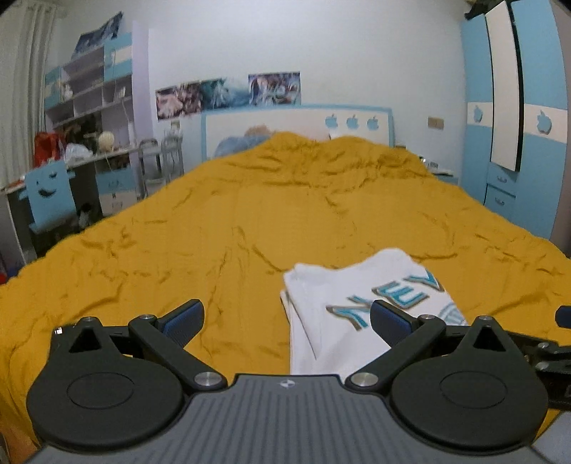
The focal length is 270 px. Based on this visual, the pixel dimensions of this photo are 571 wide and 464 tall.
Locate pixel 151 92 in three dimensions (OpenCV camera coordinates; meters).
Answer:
(-1.230, -1.334, 1.930)

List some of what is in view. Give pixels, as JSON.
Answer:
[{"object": "blue wardrobe", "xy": [518, 118]}, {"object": "blue chair", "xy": [50, 193]}]

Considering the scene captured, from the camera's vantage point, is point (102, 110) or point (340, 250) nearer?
point (340, 250)

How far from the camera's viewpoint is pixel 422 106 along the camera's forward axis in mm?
1851

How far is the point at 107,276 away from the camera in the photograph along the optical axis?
0.53m

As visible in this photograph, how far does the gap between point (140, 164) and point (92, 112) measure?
949 mm

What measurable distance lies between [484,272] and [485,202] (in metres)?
1.77

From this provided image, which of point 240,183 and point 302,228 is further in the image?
point 240,183

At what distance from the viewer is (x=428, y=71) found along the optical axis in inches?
67.03

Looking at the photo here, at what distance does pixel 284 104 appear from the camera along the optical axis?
1.99 meters

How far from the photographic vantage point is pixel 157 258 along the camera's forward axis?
586 millimetres

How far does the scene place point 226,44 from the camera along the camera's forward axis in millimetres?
1760

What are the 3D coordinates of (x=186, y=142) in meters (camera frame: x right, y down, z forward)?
(-0.885, -0.858, 2.134)

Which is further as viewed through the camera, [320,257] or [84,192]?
[84,192]

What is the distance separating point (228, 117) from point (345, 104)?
977mm

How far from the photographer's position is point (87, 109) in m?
1.80

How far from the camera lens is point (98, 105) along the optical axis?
178.5 centimetres

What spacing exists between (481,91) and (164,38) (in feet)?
9.12
